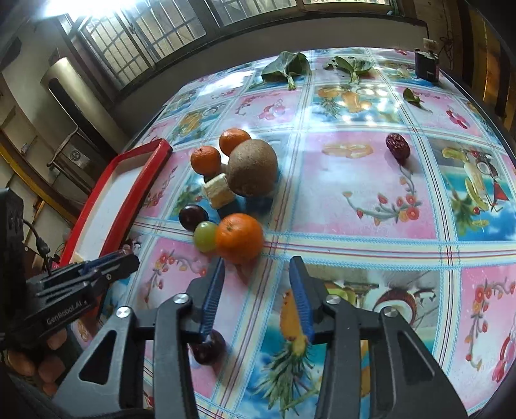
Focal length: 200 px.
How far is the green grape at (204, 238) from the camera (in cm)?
17.5
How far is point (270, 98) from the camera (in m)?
0.295
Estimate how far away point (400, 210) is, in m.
0.127
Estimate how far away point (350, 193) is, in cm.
15.4
